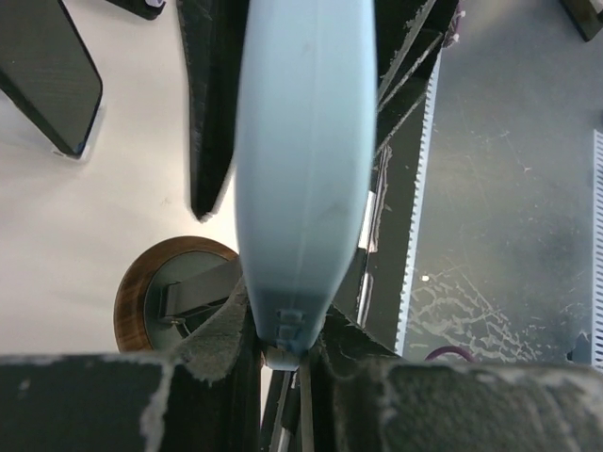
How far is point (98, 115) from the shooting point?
0.36 metres

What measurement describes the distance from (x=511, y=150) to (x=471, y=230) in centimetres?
15.5

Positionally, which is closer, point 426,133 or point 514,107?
point 426,133

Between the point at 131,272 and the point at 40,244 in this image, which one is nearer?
the point at 131,272

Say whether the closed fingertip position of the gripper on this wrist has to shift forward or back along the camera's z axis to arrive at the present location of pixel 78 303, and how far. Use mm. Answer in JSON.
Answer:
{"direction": "forward", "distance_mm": 184}

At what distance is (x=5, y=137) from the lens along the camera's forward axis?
0.33m

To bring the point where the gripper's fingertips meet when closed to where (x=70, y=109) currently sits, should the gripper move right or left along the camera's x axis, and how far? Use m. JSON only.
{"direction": "left", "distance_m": 0.169}

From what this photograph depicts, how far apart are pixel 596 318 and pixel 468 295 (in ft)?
0.84

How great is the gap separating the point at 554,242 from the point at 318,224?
650 mm

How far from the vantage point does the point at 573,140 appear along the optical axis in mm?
667

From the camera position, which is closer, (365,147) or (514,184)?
(365,147)

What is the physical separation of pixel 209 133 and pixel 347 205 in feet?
0.21

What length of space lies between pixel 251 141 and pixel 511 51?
712 mm

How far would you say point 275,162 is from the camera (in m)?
0.06

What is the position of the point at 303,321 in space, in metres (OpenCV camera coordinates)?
(0.000, 0.018, 0.079)

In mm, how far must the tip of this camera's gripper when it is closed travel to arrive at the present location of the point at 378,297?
327

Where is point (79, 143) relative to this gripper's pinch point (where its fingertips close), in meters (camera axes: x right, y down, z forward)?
(-0.178, -0.088, 0.182)

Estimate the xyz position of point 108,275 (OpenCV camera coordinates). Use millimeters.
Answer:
(-168, 43, 346)

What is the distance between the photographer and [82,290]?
336 millimetres

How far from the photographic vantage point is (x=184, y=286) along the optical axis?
19.5 centimetres

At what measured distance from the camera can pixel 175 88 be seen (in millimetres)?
400

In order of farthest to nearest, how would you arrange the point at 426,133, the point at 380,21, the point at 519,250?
1. the point at 519,250
2. the point at 426,133
3. the point at 380,21

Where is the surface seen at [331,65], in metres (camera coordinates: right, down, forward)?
(0.004, -0.024, 0.061)

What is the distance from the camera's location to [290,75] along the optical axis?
6.0 centimetres

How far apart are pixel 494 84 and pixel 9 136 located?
610mm

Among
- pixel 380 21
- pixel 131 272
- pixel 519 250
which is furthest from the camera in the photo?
pixel 519 250

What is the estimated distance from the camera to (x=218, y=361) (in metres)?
0.07
